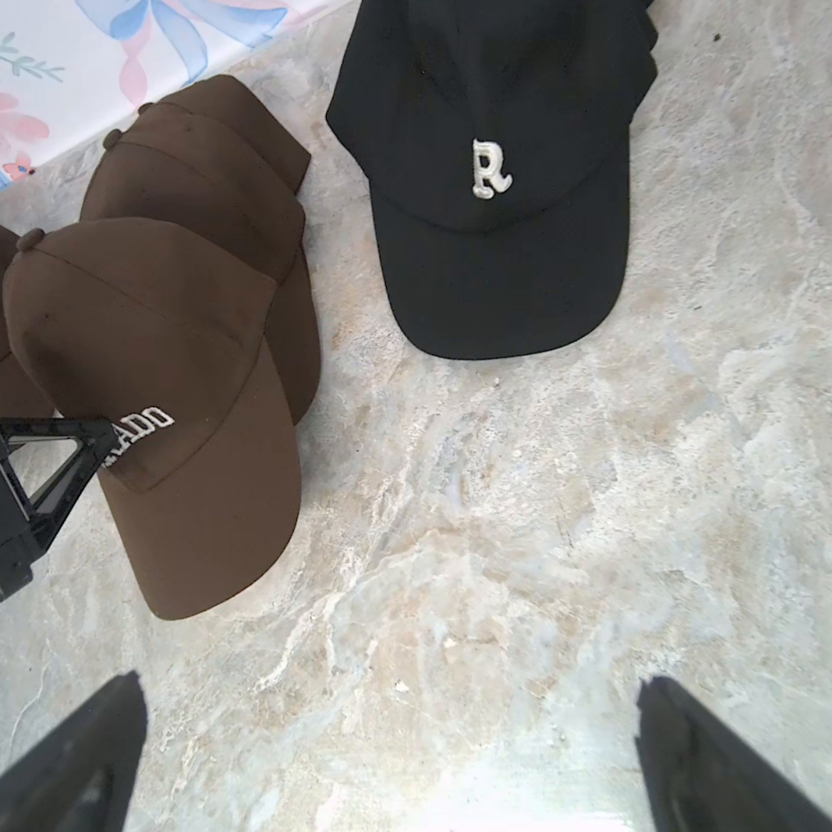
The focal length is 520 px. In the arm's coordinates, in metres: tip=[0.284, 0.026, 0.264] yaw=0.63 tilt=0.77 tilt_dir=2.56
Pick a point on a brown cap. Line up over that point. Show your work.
Brown cap: at (160, 346)
Where the gripper would land: (533, 596)
Gap right in the image ≈ -0.180 m
Gap up in the image ≈ 0.125 m
Image right, in the arm's axes = (cos(yaw), sin(yaw)) = (cos(0.63), sin(0.63)) = (0.808, 0.589)
Image up, in the arm's axes = (-sin(yaw), cos(yaw)) = (-0.589, 0.808)
Move = gap right · image right + gap up · image up = -0.180 · (0.808, 0.589) + 0.125 · (-0.589, 0.808) = (-0.219, -0.005) m
Goal = tip + move = (0.284, 0.026) + (-0.219, -0.005) = (0.065, 0.021) m
Distance to move = √((-0.219)² + (-0.005)²) = 0.219 m
Lined up before the move (within 0.02 m)? 0.219 ≥ 0.02, so no
